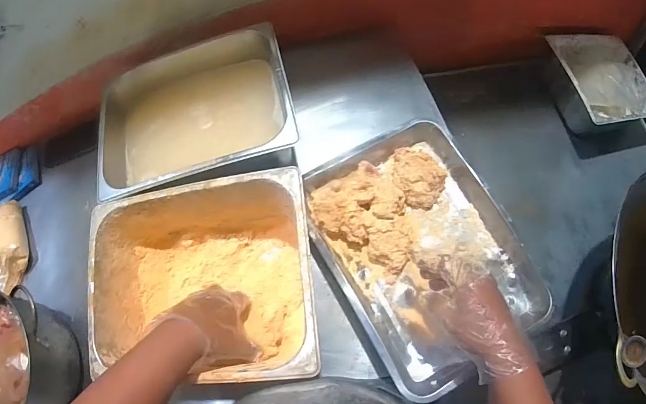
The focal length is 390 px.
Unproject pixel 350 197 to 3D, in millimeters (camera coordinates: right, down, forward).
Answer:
(42, -7, 595)

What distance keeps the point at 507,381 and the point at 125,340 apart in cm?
52.2

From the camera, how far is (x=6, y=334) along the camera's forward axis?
44.4 centimetres

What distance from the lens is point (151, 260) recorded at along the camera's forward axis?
0.602 m

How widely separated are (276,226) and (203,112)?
0.231 m

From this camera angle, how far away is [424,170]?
603 mm

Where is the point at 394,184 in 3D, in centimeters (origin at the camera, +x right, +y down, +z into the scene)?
(11.2, -2.9, 60.2)

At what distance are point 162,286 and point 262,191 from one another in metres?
0.248

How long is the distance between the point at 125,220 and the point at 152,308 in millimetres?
161

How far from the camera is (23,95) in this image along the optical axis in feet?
1.952

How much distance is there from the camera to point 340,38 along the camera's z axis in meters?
0.731

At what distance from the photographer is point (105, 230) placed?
508 mm

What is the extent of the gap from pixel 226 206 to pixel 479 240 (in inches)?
15.86

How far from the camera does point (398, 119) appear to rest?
0.680 meters

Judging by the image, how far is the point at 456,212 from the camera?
612 mm

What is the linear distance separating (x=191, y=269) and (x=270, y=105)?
299mm

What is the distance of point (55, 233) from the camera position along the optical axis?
68.8 centimetres

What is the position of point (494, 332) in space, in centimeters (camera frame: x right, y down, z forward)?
(19.0, 13.5, 37.3)
